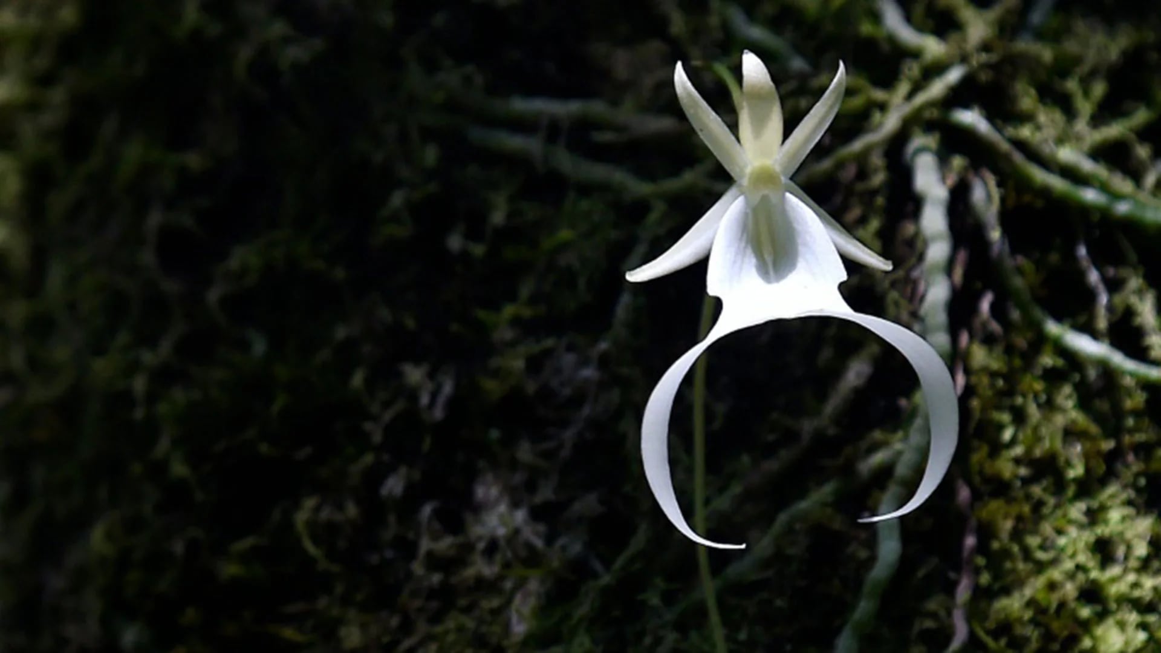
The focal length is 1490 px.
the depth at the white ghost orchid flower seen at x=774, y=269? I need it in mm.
271 mm
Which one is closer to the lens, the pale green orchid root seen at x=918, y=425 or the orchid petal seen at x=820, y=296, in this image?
the orchid petal
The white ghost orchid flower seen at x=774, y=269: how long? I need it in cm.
8.7 cm
